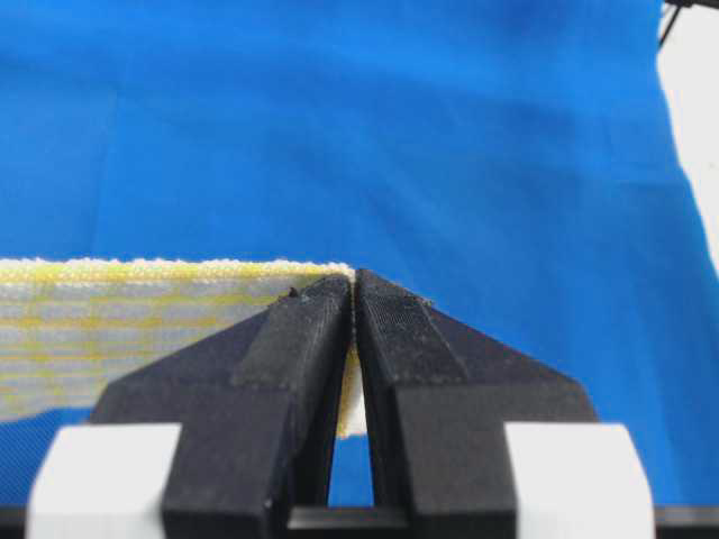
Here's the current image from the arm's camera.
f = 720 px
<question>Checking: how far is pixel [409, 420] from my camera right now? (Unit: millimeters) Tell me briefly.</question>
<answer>Roughly 82 millimeters.</answer>
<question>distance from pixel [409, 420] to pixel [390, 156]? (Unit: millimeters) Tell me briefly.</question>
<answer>That's roughly 298 millimeters.</answer>
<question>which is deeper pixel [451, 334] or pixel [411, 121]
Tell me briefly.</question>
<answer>Pixel [411, 121] lies farther out.</answer>
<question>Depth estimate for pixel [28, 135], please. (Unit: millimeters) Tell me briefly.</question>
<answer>Pixel [28, 135] sits about 327 millimeters away.</answer>
